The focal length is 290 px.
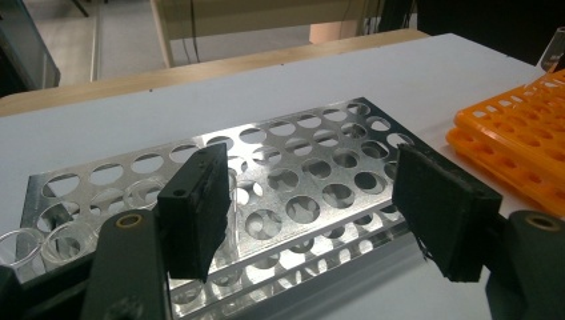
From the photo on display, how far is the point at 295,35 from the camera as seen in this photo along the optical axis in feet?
7.689

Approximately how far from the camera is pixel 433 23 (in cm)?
129.6

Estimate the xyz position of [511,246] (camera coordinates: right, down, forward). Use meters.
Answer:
(0.051, 0.019, 0.064)

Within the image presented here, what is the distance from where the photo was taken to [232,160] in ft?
0.603

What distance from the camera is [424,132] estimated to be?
0.337 m

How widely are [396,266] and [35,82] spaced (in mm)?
1702

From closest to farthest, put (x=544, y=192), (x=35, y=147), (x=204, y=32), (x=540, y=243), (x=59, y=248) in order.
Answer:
(x=540, y=243), (x=59, y=248), (x=544, y=192), (x=35, y=147), (x=204, y=32)

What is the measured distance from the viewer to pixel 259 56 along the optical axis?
20.82 inches

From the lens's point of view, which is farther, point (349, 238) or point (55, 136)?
point (55, 136)

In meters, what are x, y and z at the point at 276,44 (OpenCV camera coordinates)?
(-0.045, -0.873, 2.183)

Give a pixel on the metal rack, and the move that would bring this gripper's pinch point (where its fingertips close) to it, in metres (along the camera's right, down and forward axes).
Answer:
(300,174), offset (0.001, 0.006, 0.065)

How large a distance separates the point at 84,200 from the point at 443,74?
1.617ft

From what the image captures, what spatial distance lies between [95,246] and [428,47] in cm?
59.4

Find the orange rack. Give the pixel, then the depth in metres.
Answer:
[519, 146], 0.248 metres

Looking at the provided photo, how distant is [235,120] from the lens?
1.121 ft

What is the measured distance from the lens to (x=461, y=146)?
0.291 meters

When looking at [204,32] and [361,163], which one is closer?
[361,163]

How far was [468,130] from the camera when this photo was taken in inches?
10.98

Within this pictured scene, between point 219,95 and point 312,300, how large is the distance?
0.281 m
